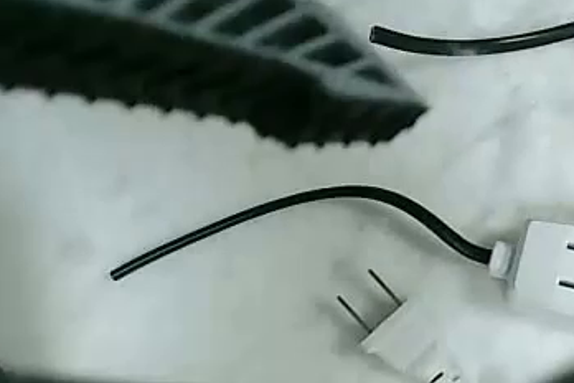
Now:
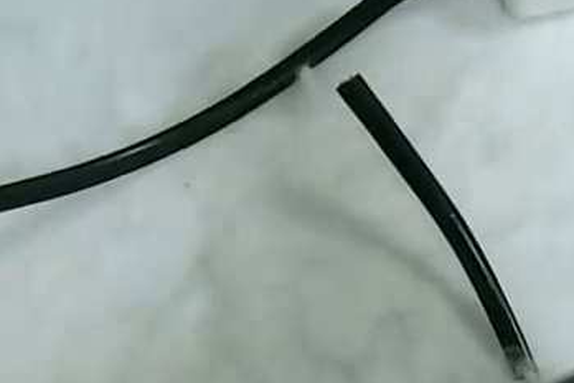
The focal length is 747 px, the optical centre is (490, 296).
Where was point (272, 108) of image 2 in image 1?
[568, 45]
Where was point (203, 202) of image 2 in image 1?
[510, 87]
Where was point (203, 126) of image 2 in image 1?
[526, 42]
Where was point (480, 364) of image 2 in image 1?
out of view
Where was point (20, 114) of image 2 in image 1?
out of view
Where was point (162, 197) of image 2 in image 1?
[486, 76]
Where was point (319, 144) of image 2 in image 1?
out of view
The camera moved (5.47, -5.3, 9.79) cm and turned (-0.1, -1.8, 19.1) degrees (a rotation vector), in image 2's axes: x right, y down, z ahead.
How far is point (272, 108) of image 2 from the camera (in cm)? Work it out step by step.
Match in image 1: (568, 45)
Lens distortion: small
With the camera's turn undone = (568, 45) rotated by (0.1, 1.8, -19.1) degrees = (504, 27)
Parallax in x = 504 - 272 = 232 px
Pixels from centre = 504 - 490 = 14 px
Depth = (focal length * move right - pixels from centre * move ahead) / parallax = (747 * 5.47 - 14 * 9.79) / 232 = (4086.09 - 137.06) / 232 = 3949.03 / 232 = 17.0 cm
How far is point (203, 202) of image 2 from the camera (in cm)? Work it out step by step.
Match in image 1: (510, 87)
Lens distortion: small
With the camera's turn undone = (510, 87) rotated by (0.1, 1.8, -19.1) degrees = (463, 87)
Parallax in x = 463 - 203 = 260 px
Pixels from centre = 463 - 490 = -27 px
Depth = (focal length * move right - pixels from centre * move ahead) / parallax = (747 * 5.47 - (-27) * 9.79) / 260 = (4086.09 - (-264.33)) / 260 = 4350.42 / 260 = 16.7 cm
